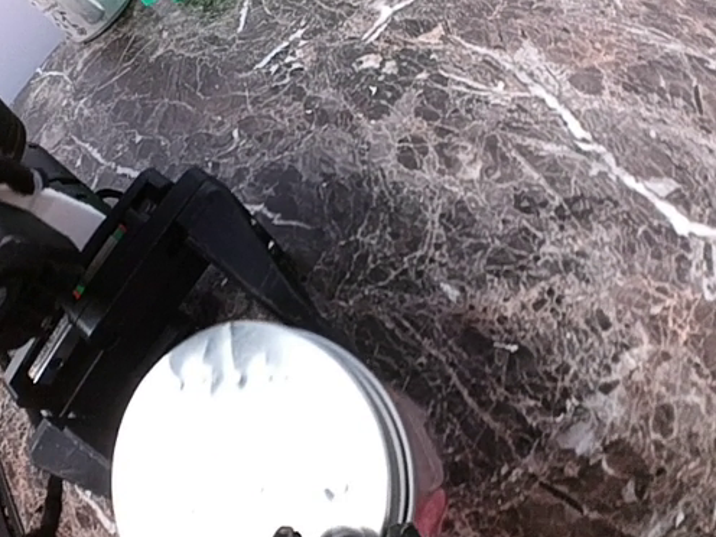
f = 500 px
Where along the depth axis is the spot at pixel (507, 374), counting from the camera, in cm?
About 16cm

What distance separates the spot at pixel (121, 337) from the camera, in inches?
About 7in

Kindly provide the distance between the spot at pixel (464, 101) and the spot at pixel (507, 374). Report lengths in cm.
About 12cm

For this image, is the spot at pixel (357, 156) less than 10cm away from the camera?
No

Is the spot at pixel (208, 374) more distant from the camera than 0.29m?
No

